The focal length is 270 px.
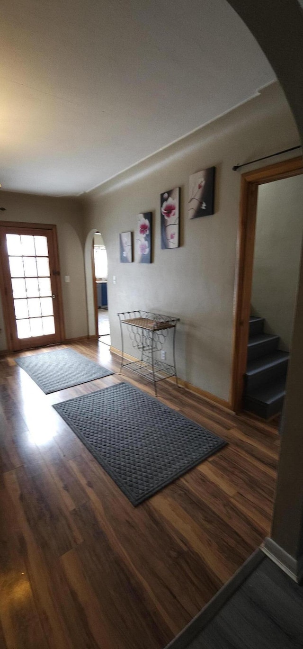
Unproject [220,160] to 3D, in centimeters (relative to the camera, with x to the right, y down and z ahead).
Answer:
(61, -143, 235)

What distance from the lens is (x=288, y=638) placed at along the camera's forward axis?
1.02 metres

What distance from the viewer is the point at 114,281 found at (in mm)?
4223

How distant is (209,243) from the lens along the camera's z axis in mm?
2566

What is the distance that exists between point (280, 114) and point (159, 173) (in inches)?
56.1

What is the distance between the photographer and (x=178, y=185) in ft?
9.23

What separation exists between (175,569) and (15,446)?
4.95ft

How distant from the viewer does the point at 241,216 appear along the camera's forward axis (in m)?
2.23

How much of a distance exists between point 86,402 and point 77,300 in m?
2.70

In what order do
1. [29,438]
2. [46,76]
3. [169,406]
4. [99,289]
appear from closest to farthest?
[46,76] < [29,438] < [169,406] < [99,289]

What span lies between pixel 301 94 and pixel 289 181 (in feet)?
8.14

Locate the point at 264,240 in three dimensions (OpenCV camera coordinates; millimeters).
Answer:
(1398, -1040, 3322)

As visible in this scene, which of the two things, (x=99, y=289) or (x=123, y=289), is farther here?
(x=99, y=289)

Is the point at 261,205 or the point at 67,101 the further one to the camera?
the point at 261,205

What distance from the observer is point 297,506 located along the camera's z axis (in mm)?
1151

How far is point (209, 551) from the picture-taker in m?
1.35

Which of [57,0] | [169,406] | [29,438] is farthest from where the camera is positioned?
[169,406]

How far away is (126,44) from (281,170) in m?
1.27

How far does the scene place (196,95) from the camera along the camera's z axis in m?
1.77

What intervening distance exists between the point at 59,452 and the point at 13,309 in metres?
3.06

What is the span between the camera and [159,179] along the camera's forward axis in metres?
3.04

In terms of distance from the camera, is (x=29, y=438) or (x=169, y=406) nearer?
(x=29, y=438)

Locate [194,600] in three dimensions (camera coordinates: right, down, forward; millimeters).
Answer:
(185, 1180, 1148)
